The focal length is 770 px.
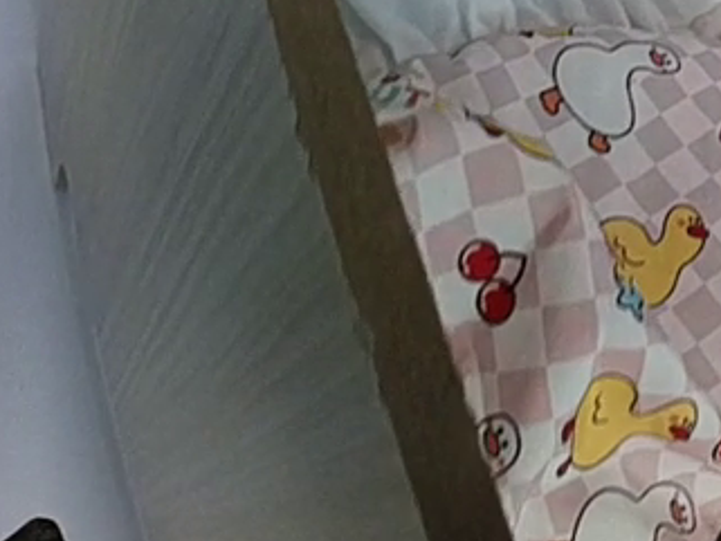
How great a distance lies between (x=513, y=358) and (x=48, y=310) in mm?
217

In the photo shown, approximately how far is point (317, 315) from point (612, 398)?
14.2 cm

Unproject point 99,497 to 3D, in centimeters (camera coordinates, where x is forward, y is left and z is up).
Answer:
(31.1, 11.2, -9.9)

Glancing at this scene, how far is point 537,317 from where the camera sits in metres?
0.213

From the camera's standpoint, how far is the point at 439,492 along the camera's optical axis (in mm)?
92

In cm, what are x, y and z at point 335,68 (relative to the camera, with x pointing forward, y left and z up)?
(10.6, 0.4, 2.8)

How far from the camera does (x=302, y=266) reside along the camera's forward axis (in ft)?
0.351

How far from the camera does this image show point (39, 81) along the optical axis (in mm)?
351

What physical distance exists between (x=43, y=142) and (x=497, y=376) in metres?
0.255

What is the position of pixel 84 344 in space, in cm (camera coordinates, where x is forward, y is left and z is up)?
(33.2, 12.4, -3.5)

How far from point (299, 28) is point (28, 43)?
31.7 centimetres

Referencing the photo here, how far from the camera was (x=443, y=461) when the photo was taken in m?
0.093

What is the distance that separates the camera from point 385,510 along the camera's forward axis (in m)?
0.097

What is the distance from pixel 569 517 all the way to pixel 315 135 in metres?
0.171

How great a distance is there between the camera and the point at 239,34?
0.116m

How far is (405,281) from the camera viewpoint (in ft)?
0.325

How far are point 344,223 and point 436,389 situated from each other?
2.4cm

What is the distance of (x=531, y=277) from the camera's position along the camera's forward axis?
0.214 m
